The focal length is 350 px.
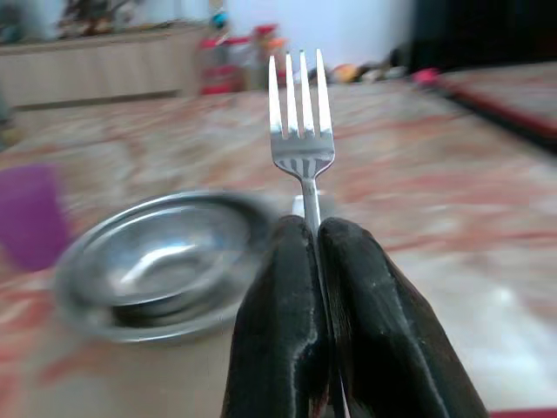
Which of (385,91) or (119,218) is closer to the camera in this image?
(119,218)

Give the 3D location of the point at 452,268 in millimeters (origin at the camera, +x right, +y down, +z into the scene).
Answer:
(130, 48, 265)

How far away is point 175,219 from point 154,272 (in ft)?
0.14

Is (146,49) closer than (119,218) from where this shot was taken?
No

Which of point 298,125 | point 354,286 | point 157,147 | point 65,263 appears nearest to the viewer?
point 354,286

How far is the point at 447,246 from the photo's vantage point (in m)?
0.29

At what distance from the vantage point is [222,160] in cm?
51.4

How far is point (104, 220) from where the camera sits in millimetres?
266

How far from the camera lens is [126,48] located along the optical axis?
39.20 inches

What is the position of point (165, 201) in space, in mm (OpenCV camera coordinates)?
(-91, -3, 282)

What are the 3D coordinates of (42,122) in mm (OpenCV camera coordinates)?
(-756, -263, 1114)

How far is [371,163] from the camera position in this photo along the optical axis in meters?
0.45

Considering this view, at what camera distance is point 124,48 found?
99.5cm

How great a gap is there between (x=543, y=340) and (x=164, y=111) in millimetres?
815

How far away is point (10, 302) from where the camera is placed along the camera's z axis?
26.2 cm

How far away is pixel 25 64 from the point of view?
1.00 metres

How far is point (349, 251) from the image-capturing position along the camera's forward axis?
0.07 m

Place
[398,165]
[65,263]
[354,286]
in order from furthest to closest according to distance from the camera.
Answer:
[398,165] > [65,263] > [354,286]

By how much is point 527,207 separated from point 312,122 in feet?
0.98

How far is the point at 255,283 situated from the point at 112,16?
56.31 inches

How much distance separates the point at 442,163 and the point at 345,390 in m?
0.42

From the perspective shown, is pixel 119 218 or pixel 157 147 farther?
pixel 157 147

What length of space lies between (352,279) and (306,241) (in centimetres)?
1.6
